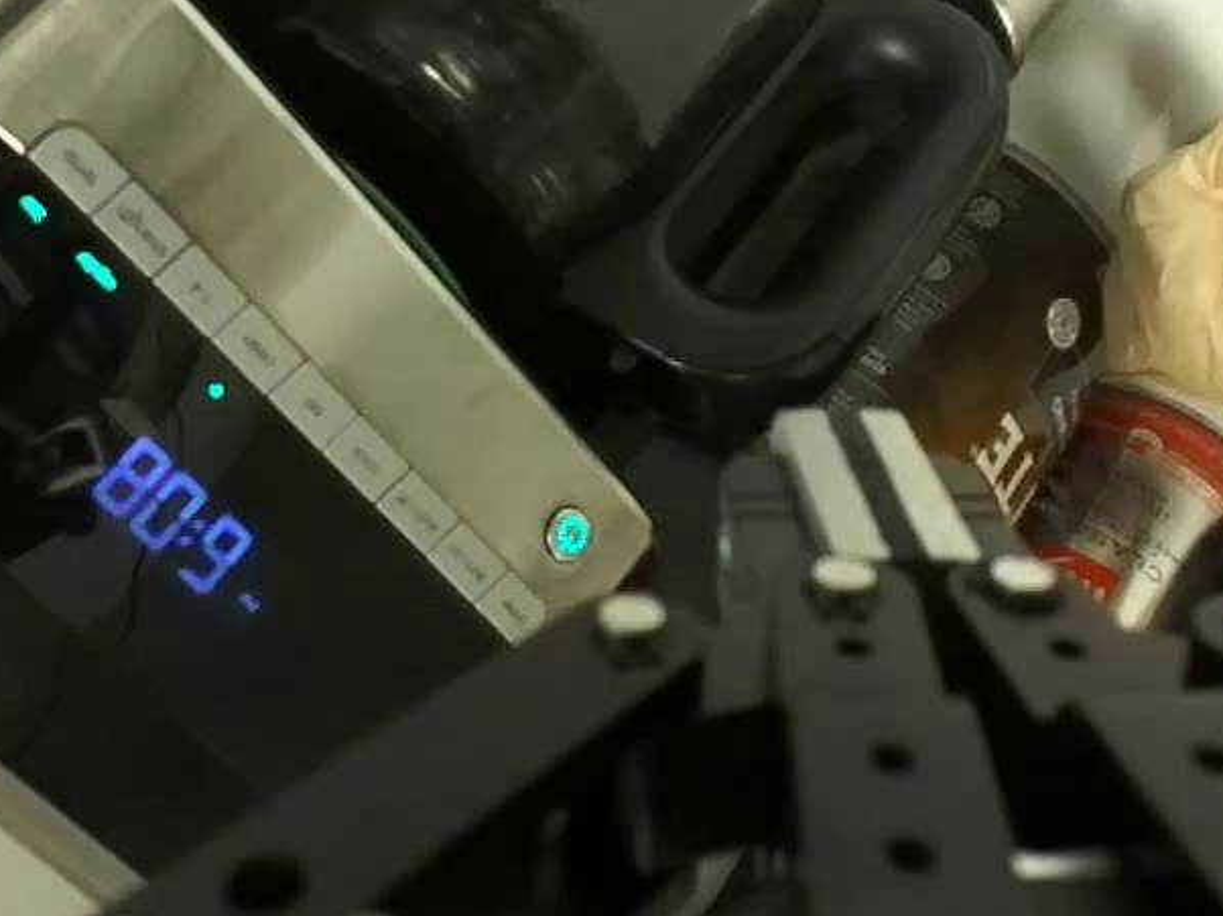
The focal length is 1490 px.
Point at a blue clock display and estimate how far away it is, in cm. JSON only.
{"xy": [151, 492], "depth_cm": 30.3}
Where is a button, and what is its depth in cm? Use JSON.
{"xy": [70, 153], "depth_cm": 28.7}
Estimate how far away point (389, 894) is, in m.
0.091
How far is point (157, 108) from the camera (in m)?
0.294
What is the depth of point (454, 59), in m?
0.348
